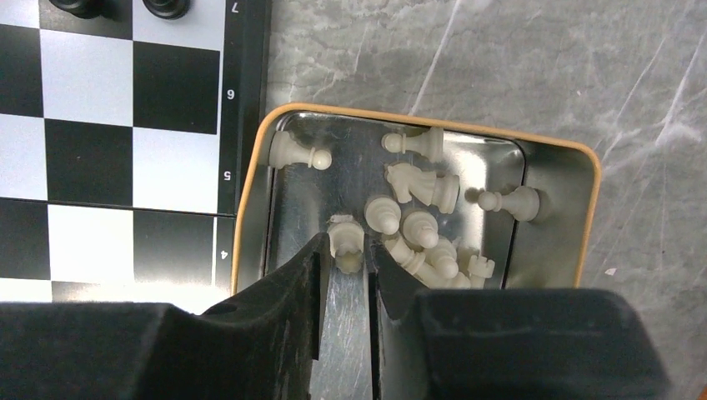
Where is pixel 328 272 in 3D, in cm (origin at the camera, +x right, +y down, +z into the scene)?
(-1.4, 3.5, 16.8)

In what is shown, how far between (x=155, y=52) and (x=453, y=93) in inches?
4.83

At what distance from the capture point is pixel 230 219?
0.148 m

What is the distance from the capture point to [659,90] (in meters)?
0.171

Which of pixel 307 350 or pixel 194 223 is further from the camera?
pixel 194 223

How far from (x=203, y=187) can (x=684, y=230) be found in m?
0.236

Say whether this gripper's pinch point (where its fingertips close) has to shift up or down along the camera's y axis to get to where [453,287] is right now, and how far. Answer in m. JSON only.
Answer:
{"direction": "down", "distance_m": 0.021}

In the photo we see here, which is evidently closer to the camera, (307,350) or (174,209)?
(307,350)

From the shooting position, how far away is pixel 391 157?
16.3cm

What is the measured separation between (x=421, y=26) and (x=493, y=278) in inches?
4.79

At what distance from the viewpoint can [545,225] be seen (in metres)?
0.152

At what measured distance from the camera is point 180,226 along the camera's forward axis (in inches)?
5.78

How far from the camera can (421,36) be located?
157 millimetres

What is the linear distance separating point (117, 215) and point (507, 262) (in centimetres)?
17.3

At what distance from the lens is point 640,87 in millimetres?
170

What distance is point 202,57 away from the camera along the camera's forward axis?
0.448ft

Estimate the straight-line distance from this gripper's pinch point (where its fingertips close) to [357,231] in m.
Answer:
0.016

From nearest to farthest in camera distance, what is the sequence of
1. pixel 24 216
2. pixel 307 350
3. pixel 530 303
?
pixel 530 303, pixel 307 350, pixel 24 216

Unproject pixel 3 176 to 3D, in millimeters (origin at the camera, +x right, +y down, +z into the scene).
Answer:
(-136, -8, 137)

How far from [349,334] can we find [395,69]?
0.126 metres

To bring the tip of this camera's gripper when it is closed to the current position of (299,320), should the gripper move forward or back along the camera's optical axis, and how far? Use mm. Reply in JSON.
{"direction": "back", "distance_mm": 48}

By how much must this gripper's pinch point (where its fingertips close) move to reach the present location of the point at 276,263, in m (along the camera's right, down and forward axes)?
(-0.033, 0.012, 0.018)

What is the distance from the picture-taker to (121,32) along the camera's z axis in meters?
0.132

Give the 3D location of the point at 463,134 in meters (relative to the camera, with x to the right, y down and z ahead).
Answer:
(0.046, -0.029, 0.163)

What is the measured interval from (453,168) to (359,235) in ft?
0.172

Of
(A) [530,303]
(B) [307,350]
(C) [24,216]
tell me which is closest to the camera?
(A) [530,303]

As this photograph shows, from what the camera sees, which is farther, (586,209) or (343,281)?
(343,281)
